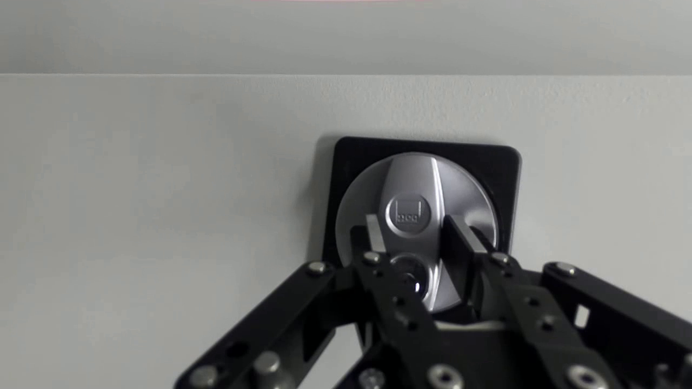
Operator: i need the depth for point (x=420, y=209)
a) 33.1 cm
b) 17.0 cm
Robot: b
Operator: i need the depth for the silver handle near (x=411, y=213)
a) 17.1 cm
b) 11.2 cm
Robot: a
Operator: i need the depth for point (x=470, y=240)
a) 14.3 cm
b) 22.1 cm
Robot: a
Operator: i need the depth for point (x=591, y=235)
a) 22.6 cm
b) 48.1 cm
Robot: a
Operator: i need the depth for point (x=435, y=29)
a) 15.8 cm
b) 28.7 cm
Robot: b
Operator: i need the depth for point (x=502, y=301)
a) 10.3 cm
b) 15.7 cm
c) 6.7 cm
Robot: a
